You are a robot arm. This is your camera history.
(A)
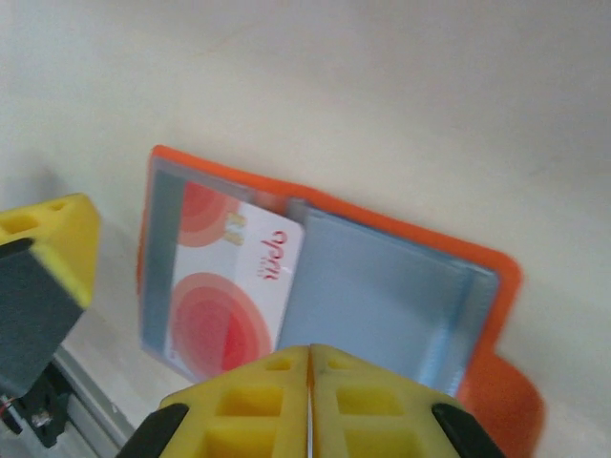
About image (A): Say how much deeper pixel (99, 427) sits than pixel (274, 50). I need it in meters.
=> 0.125m.
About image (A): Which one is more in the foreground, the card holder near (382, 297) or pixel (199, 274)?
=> The card holder near (382, 297).
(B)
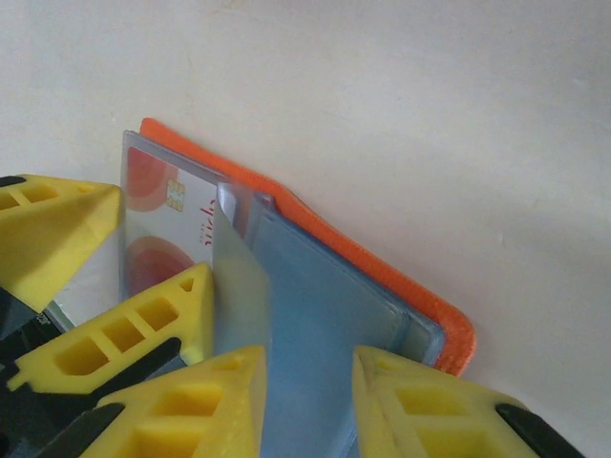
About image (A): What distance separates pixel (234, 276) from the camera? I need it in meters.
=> 0.147m.
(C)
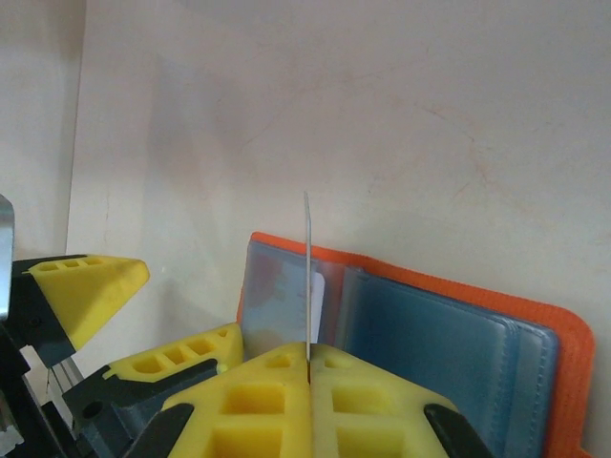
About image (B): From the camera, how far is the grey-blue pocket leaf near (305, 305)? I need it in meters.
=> 0.114m.
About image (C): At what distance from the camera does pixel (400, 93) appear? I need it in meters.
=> 0.134m.
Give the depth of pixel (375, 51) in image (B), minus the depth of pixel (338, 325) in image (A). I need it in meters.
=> -0.036m.
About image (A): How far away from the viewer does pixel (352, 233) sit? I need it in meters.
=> 0.122m.
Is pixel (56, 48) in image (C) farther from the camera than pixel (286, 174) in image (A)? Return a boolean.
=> True
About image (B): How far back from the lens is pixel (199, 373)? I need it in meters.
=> 0.075m.
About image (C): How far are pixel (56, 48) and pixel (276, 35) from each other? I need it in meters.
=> 0.548m.
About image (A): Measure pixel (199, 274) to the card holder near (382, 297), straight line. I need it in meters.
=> 0.077m.
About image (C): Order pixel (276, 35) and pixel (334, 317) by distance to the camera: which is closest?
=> Pixel (334, 317).
